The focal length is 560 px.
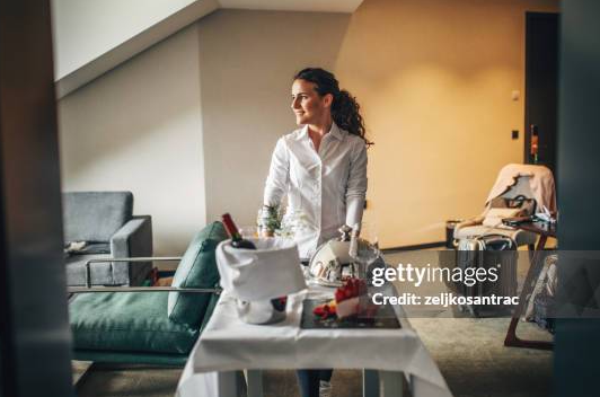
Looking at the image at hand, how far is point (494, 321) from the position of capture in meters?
4.10

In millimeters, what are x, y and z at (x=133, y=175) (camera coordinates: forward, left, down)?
(5846, 1741, -242)

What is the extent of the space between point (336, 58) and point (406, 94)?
0.96 metres

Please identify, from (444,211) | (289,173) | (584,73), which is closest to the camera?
(584,73)

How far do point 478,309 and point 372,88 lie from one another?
3.00 m

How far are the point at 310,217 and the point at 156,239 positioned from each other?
3.68 meters

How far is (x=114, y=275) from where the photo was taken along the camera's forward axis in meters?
4.53

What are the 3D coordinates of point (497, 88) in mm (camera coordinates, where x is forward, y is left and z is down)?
(6887, -2424, -1346)

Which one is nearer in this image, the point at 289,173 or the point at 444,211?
the point at 289,173

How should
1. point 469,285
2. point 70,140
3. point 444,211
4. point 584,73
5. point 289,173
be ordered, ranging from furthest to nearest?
point 444,211
point 70,140
point 469,285
point 289,173
point 584,73

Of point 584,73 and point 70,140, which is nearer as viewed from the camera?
point 584,73

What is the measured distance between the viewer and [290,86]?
236 inches

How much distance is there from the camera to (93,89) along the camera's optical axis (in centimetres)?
568

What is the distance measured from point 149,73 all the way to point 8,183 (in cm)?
518

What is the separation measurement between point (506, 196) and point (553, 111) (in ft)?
9.59

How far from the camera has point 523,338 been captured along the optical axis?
373 centimetres

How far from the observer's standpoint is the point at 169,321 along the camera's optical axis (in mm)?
2647

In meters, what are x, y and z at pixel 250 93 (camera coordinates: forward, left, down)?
(5.96, 0.52, -1.12)

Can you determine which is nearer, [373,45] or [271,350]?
[271,350]

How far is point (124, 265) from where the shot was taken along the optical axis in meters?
4.48

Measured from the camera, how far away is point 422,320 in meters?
4.15

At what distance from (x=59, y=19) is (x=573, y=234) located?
4.17 m

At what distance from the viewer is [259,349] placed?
1525 millimetres
